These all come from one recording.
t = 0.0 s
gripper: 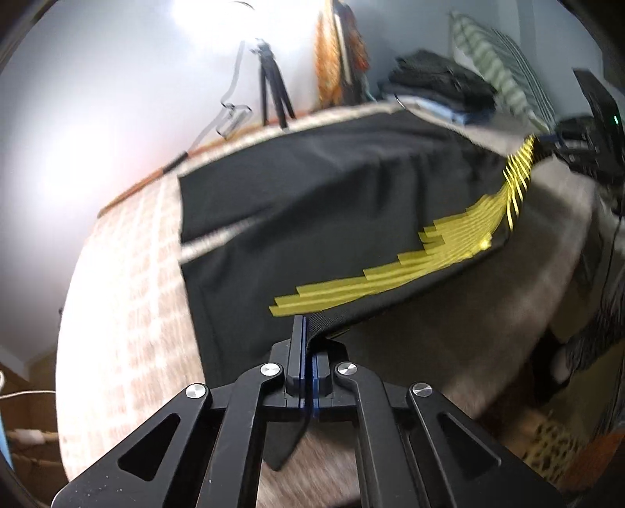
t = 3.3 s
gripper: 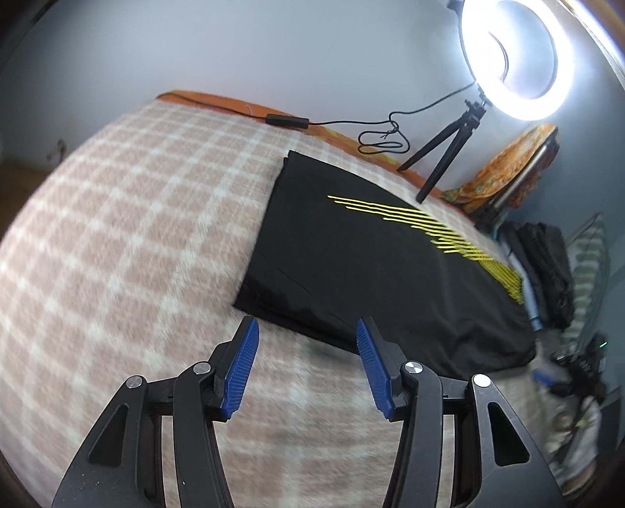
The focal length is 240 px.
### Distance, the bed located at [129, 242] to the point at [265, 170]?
Roughly 0.163 metres

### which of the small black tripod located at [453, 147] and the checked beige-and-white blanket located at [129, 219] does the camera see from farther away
The small black tripod

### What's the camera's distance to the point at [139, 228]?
Roughly 0.159 metres

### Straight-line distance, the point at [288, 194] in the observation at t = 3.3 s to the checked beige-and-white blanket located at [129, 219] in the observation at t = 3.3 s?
Roughly 0.150 metres

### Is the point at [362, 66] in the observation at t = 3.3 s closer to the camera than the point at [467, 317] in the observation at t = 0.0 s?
No

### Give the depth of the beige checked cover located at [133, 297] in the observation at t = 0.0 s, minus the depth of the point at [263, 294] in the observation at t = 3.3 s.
0.049 metres

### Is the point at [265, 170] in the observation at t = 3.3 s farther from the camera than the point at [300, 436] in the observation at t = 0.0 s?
Yes

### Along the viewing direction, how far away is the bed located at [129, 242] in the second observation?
Roughly 0.149 metres

